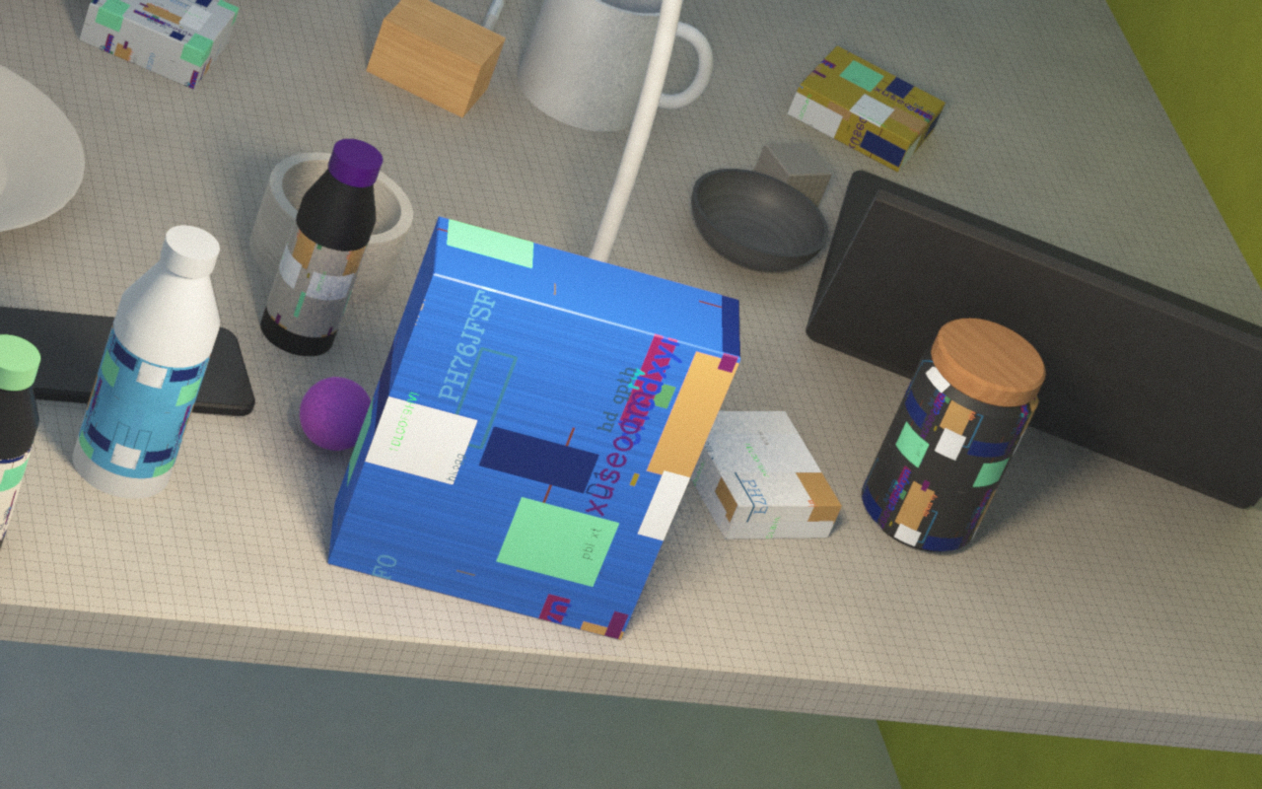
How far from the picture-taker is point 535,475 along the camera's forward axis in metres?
2.221

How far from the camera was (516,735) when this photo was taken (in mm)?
3176

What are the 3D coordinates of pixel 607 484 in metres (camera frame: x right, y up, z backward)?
(-0.013, -0.050, -2.224)

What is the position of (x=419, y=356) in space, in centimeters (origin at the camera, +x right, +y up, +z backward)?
(-11.4, 2.1, -217.4)

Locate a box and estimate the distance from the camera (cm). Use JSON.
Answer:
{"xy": [533, 429], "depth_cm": 220.2}

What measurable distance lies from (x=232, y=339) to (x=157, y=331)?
20.1 centimetres

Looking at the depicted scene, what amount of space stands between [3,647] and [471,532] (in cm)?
91.5

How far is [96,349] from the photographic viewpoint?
2332mm

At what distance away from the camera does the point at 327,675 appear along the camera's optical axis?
316.0 cm

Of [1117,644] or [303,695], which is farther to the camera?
[303,695]

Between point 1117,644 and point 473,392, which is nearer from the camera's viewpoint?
point 473,392

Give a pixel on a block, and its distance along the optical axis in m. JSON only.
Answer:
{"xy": [436, 54], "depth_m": 2.654}

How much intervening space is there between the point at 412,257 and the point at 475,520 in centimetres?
32.8

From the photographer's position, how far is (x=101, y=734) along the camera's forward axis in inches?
119.02

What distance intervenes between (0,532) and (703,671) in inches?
16.31

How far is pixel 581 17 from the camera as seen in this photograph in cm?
266.5

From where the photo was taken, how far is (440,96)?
8.756ft

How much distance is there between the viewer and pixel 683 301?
219.8cm

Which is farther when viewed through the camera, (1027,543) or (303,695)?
(303,695)
